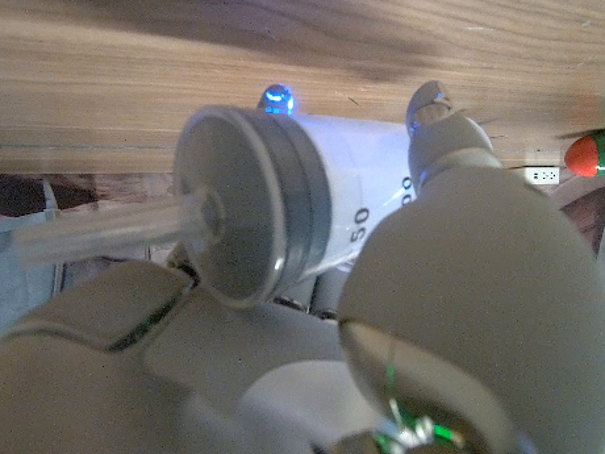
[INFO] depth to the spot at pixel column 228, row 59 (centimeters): 17.3
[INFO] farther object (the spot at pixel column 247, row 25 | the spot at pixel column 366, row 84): spot at pixel column 366, row 84
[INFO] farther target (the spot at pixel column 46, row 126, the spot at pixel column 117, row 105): spot at pixel column 46, row 126
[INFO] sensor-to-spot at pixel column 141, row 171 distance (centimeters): 59.3
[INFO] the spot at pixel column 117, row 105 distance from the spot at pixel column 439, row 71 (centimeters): 24.1
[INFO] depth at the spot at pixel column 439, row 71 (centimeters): 19.8
